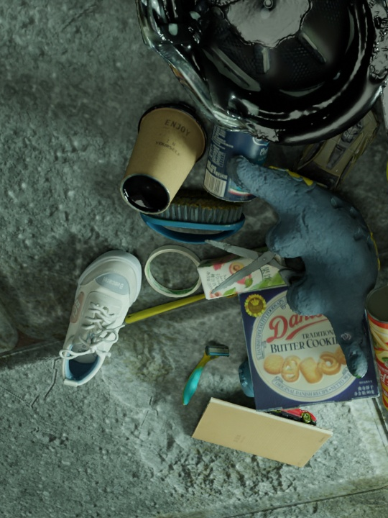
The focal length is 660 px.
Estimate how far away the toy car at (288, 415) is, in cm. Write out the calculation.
Edges: (264, 411), (316, 424)
Physical size across the line of sight ≈ 9.0 cm
Size in pixels = sqrt((316 - 264)^2 + (424 - 411)^2) = 54 px
Depth = focal length * physical size / size in pixels = 660 * 9.0 / 54 = 110.0 cm
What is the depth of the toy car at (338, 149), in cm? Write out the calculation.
Edges: (372, 111), (320, 183)
Physical size across the line of sight ≈ 11.5 cm
Size in pixels = sqrt((372 - 320)^2 + (183 - 111)^2) = 89 px
Depth = focal length * physical size / size in pixels = 660 * 11.5 / 89 = 85.3 cm
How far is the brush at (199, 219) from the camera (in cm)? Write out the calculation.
Edges: (141, 213), (230, 235)
Physical size across the line of sight ≈ 12.6 cm
Size in pixels = sqrt((230 - 141)^2 + (235 - 213)^2) = 92 px
Depth = focal length * physical size / size in pixels = 660 * 12.6 / 92 = 90.4 cm
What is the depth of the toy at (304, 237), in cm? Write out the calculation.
Edges: (262, 165), (358, 378)
Physical size across the line of sight ≈ 30.5 cm
Size in pixels = sqrt((358 - 262)^2 + (378 - 165)^2) = 234 px
Depth = focal length * physical size / size in pixels = 660 * 30.5 / 234 = 86.0 cm
